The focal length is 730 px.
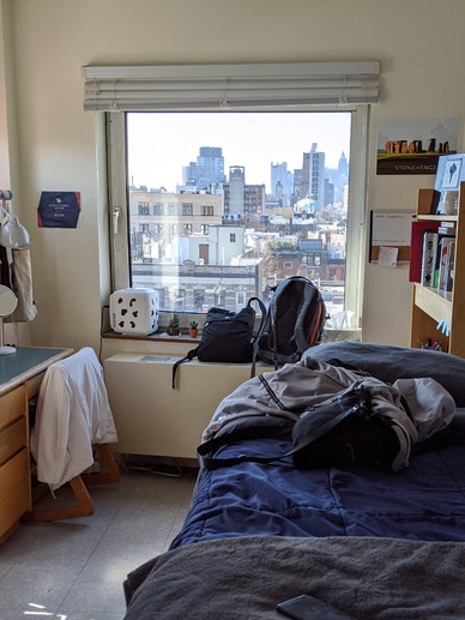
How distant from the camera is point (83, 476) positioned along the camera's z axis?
3.78 meters

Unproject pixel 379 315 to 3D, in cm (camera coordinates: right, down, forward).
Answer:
(76, 3, 377)

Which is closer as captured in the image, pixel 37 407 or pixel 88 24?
pixel 37 407

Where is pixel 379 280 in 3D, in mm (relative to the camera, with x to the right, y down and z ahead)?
(755, -153, 3757)

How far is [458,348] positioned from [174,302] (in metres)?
1.89

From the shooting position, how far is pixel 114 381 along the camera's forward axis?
3857 mm

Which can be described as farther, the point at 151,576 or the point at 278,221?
the point at 278,221

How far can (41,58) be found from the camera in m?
3.88

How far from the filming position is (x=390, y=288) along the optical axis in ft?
12.3

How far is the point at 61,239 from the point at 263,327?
1199 mm

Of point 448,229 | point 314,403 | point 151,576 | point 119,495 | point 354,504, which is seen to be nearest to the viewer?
point 151,576

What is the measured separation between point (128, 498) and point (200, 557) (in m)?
2.49

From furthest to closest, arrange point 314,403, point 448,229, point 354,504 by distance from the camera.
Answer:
point 448,229 > point 314,403 > point 354,504

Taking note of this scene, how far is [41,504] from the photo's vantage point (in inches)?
139

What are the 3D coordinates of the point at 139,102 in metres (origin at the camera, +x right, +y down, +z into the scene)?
(-0.47, -1.06, 3.83)

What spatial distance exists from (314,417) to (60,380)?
164 centimetres

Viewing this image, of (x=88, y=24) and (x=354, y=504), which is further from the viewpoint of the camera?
(x=88, y=24)

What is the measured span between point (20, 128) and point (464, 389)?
278cm

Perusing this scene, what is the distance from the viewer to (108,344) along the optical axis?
403 cm

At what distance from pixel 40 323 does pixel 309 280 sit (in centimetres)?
151

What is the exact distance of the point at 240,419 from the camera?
2.06 metres

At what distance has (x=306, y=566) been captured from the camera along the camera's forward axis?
119 cm

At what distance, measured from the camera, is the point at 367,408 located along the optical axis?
1860 mm
